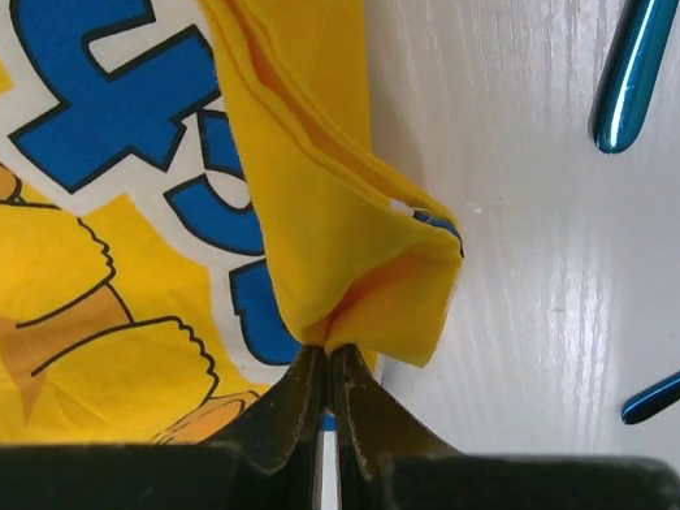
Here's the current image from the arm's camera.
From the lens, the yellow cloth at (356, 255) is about 0.124 m away.
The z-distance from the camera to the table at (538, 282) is 0.153 m.
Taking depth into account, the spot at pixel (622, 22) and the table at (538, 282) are 0.073 m apart.
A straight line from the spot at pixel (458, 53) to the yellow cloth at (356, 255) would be 0.052 m long.
